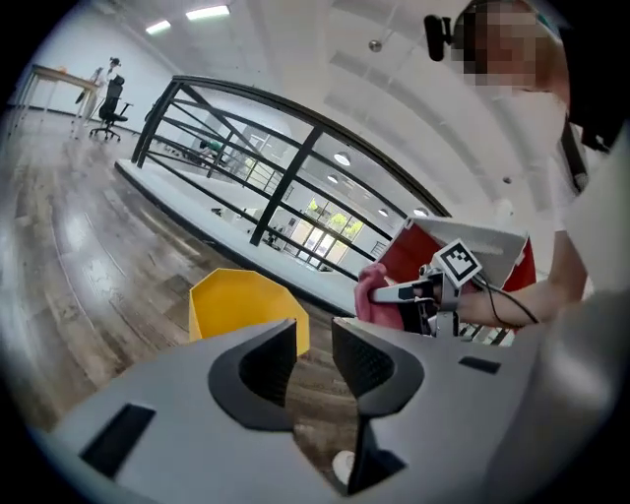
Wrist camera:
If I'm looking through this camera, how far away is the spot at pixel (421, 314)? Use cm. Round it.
Roughly 22 centimeters.
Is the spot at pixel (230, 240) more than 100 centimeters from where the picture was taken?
no
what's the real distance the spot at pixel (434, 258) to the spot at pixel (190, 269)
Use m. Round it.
approx 0.84 meters
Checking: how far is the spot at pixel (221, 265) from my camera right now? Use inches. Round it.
I'd estimate 28 inches.
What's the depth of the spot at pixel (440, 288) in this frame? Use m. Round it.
Maybe 0.18 meters.
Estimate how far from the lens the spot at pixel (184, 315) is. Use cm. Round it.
The spot at pixel (184, 315) sits about 37 centimeters away.
